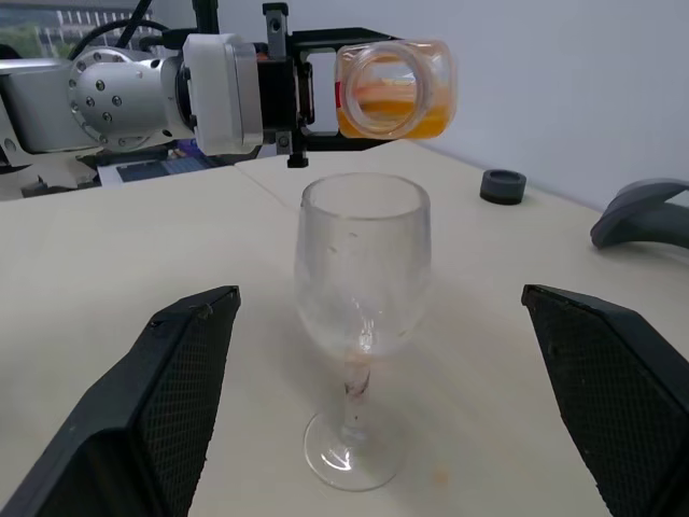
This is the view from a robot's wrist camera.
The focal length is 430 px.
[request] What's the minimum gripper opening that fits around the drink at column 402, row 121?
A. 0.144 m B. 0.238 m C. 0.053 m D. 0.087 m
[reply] C
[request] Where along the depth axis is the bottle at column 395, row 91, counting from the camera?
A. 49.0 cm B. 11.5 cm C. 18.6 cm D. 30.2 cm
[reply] C
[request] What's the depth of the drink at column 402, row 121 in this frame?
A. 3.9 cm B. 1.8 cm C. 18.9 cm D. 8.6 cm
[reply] C
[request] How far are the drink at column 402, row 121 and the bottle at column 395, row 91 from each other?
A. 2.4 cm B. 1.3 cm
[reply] B
